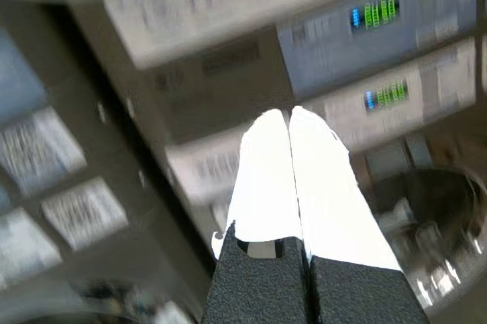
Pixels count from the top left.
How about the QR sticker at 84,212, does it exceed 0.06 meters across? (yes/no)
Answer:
yes
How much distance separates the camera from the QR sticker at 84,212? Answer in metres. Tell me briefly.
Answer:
Maybe 0.67 meters.
